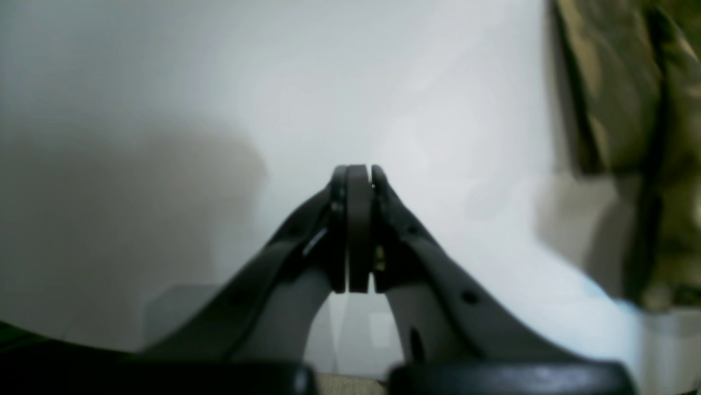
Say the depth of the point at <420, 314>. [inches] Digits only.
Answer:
2.9
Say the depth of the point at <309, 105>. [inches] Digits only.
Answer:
6.8
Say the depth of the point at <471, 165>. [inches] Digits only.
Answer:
6.6
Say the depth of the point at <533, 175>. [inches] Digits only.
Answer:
6.6
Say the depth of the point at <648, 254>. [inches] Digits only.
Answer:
6.4
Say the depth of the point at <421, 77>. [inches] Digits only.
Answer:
6.8
